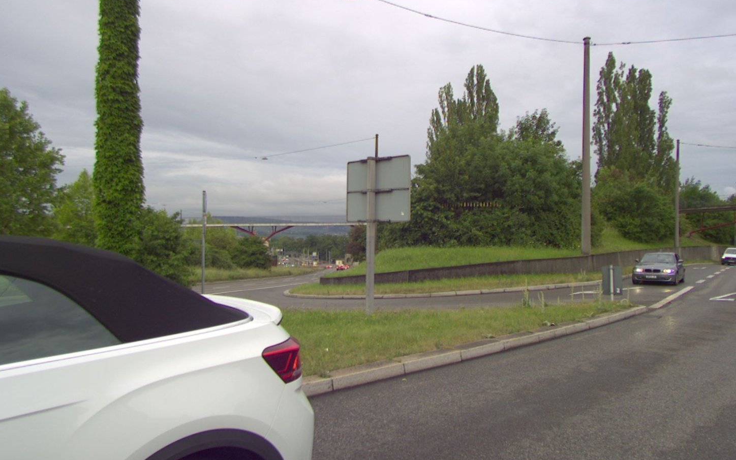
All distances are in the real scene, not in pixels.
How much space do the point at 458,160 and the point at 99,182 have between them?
23312mm

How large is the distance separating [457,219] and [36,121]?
25.5 m

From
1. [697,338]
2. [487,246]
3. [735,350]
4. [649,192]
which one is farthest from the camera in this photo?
[649,192]

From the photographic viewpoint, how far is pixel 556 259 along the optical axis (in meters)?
24.4

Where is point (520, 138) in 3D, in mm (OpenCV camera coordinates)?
(10490, -6065, 35569)

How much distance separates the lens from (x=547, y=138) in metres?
36.0

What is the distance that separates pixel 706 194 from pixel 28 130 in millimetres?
82957

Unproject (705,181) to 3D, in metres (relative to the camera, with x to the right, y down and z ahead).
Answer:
(48.78, -6.71, 76.20)

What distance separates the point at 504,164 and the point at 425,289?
13.5 meters

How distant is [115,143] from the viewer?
1237 cm

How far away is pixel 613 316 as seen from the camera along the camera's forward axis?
1112 centimetres

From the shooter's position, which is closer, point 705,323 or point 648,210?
point 705,323

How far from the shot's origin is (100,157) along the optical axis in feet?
39.9

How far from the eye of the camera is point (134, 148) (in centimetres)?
1245

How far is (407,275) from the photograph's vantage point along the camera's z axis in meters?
24.0

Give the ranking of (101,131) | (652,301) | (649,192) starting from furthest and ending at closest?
(649,192) > (652,301) > (101,131)

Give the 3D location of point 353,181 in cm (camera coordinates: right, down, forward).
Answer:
(-39, -121, 1299)

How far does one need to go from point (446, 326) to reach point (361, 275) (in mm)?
16779

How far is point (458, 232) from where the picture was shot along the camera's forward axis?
31.0 meters

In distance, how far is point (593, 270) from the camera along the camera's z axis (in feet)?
86.3

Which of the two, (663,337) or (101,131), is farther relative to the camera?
(101,131)

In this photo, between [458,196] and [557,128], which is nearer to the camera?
[458,196]

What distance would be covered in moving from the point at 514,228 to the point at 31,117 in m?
28.8
